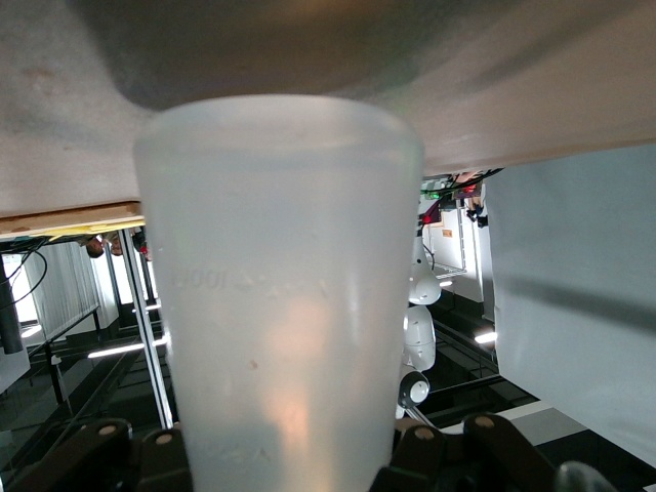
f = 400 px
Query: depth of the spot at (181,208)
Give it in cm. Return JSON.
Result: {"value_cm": 8.7}
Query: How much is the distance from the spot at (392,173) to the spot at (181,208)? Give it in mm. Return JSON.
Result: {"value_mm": 49}
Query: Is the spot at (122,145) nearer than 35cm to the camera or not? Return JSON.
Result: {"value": true}
